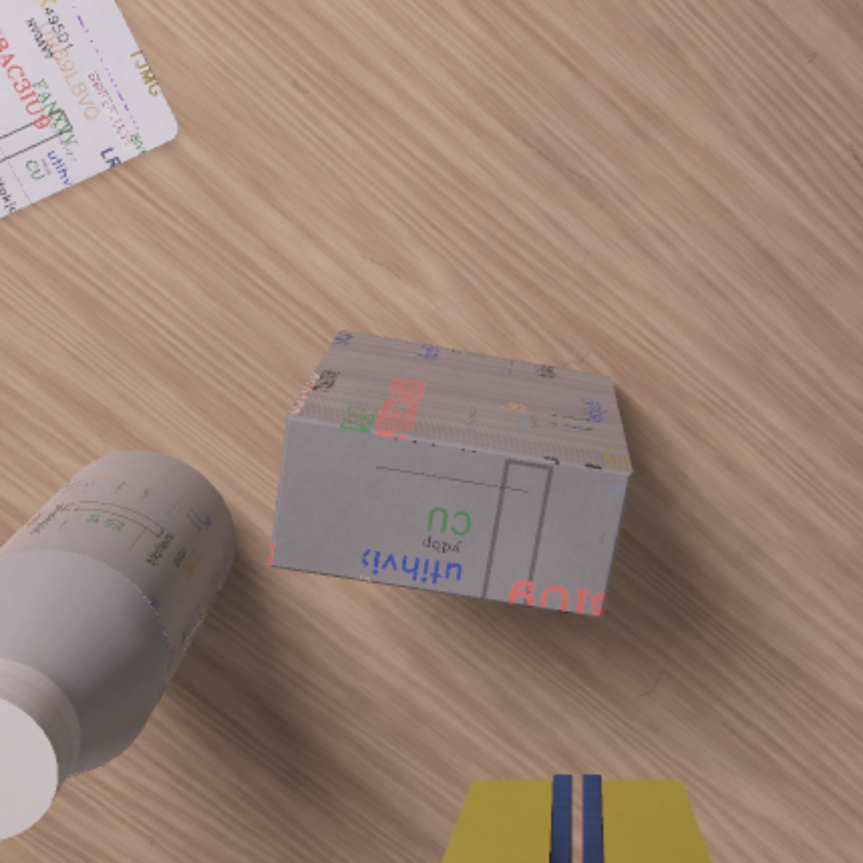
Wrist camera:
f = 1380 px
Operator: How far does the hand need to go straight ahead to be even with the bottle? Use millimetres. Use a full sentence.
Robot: Along the tool axis, the bottle sits beyond the tool tip by 121 millimetres.
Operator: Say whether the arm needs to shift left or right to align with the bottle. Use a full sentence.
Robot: To line up with the bottle, the gripper must shift left.
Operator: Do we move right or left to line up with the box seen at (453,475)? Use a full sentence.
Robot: Horizontally, the box is offset from the gripper to the left.
